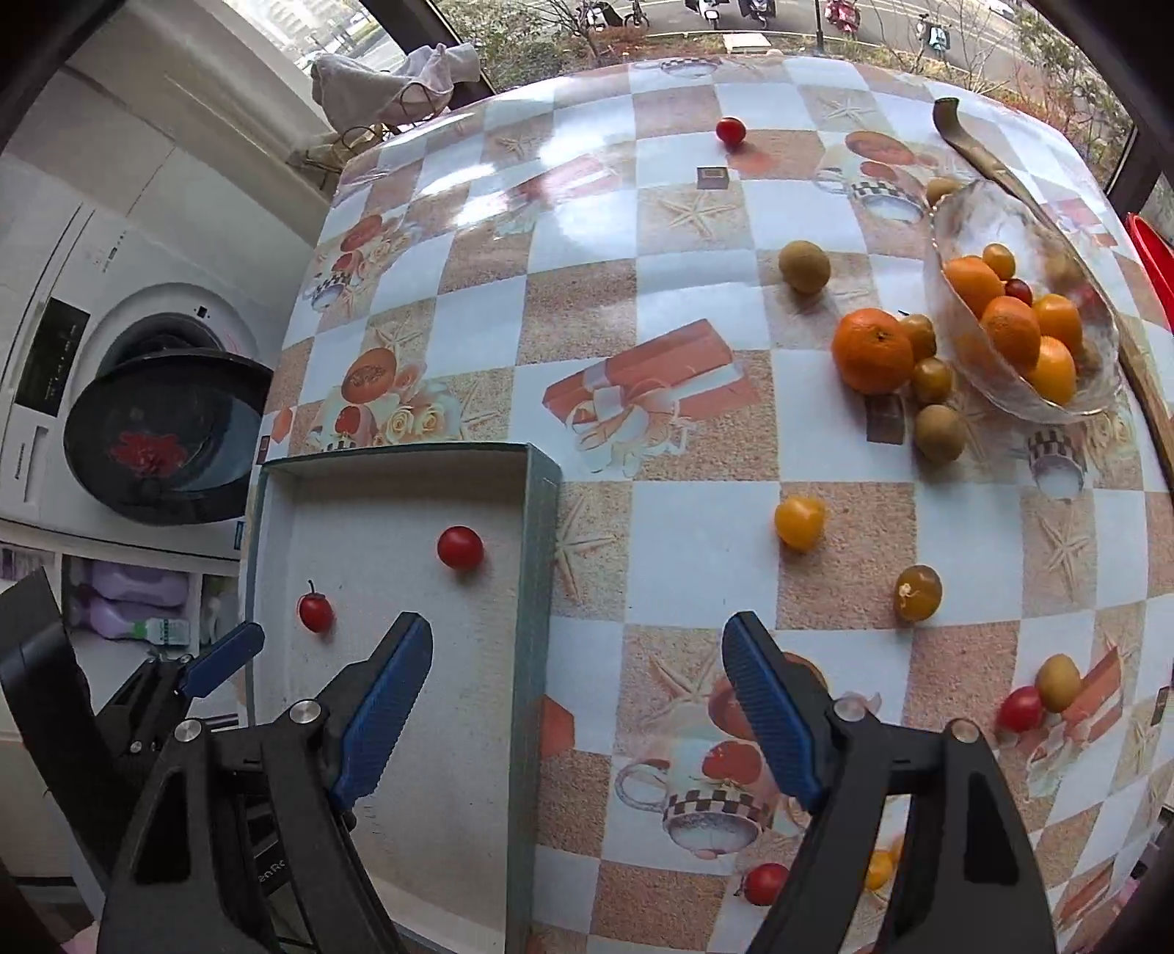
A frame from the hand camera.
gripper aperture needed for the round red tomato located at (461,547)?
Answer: 0.024 m.
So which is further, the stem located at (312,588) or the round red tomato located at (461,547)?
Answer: The stem.
